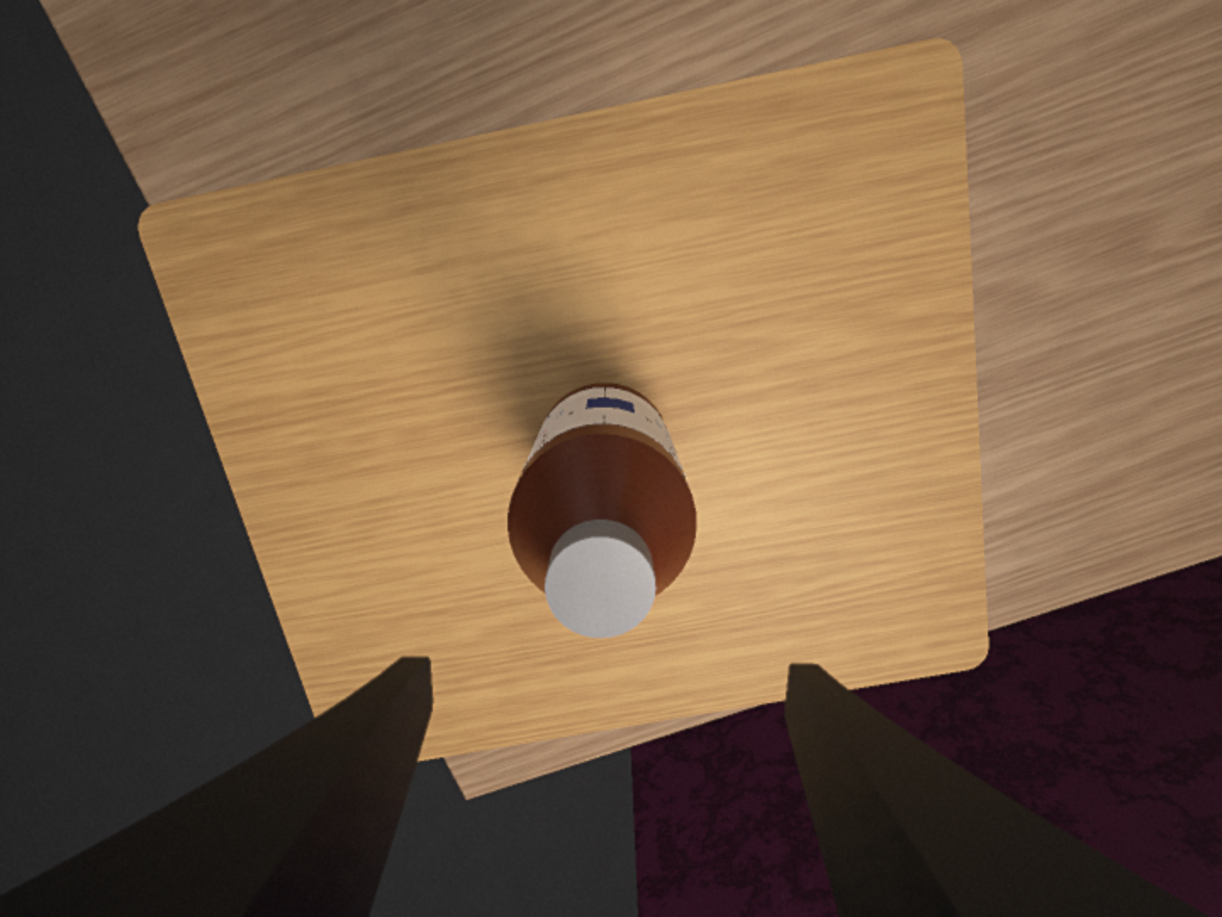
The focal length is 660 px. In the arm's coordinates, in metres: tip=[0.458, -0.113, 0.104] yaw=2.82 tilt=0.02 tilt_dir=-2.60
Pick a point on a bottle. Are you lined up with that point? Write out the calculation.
Bottle: pixel (603, 510)
Going straight down, the gripper lands at: (609, 540)
Error right in the image ~ -0.003 m
Error up in the image ~ 0.001 m
Image right, in the arm's axes = (cos(yaw), sin(yaw)) = (cos(2.82), sin(2.82)) = (-0.949, 0.316)
Image up, in the arm's axes = (-sin(yaw), cos(yaw)) = (-0.316, -0.949)
Move = error right * image right + error up * image up = -0.003 * (-0.949, 0.316) + 0.001 * (-0.316, -0.949) = (0.003, -0.002) m
Goal = tip + move = (0.458, -0.113) + (0.003, -0.002) = (0.461, -0.115) m
Length of the move = sqrt(0.003**2 + (-0.002)**2) = 0.004 m
Lined up (within 0.02 m)? 0.004 < 0.02, so yes
